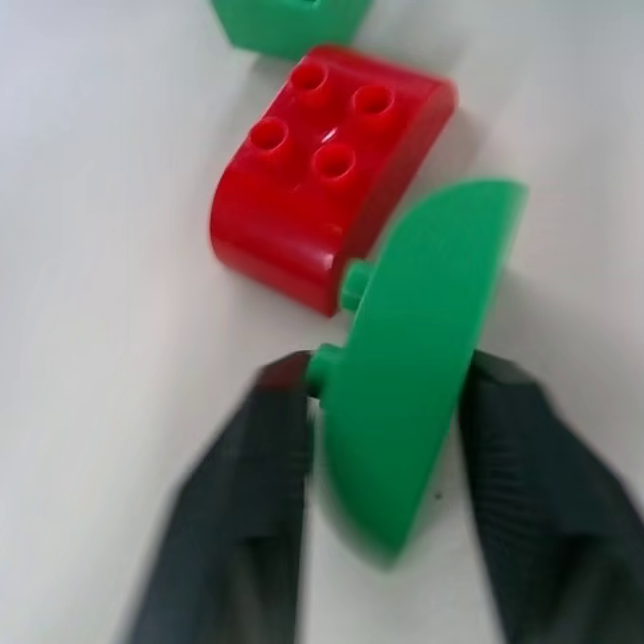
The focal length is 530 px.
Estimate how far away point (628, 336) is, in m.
0.108
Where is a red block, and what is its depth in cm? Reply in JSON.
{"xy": [307, 193], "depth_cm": 10.6}
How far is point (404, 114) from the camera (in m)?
0.108
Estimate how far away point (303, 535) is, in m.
0.072
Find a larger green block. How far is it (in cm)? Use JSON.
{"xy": [275, 27], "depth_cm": 12.9}
